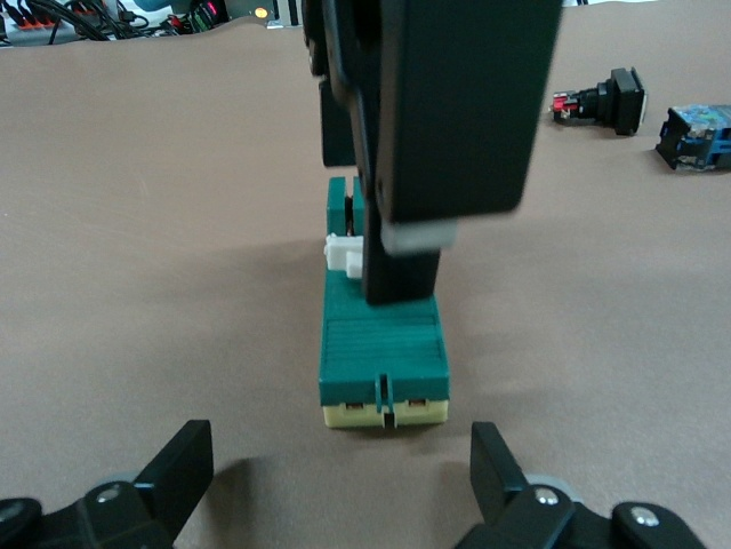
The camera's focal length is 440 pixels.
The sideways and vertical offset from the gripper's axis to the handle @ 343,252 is 0.001 m right and 0.072 m up.
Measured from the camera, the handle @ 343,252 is 0.160 m away.
